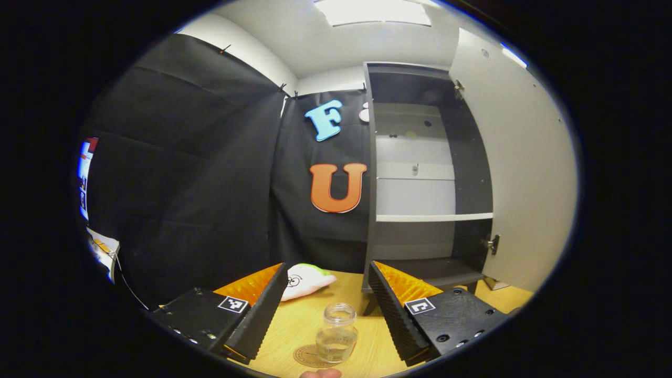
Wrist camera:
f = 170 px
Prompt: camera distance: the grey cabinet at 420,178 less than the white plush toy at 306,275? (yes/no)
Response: No

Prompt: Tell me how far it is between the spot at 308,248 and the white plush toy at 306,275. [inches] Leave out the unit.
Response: 14.6

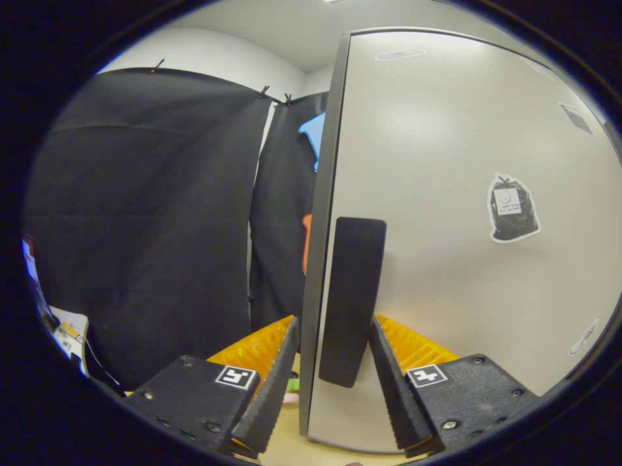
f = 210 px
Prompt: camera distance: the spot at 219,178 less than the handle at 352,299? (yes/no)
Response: No

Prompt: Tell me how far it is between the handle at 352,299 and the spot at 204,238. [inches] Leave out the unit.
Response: 31.8

